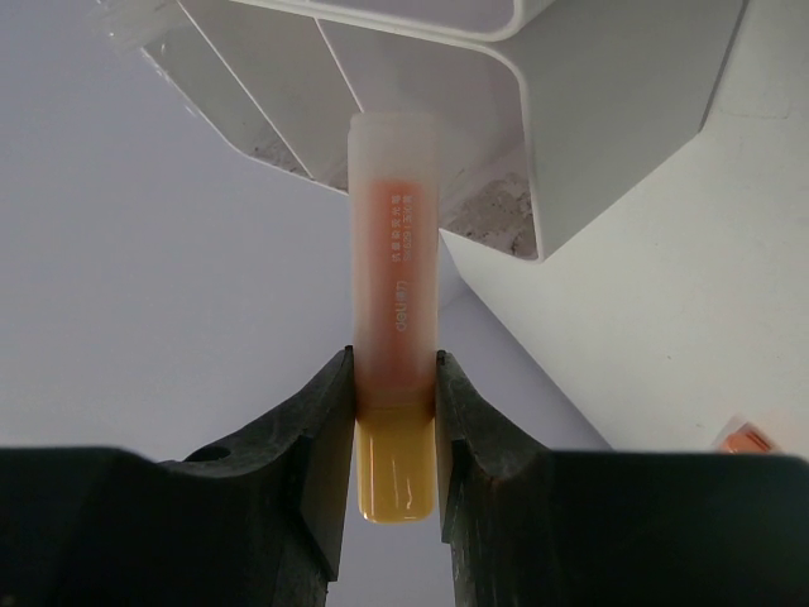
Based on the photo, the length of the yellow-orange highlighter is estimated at 11.3 cm.
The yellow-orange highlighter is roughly 2.2 cm across.
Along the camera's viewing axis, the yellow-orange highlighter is 12.2 cm out.
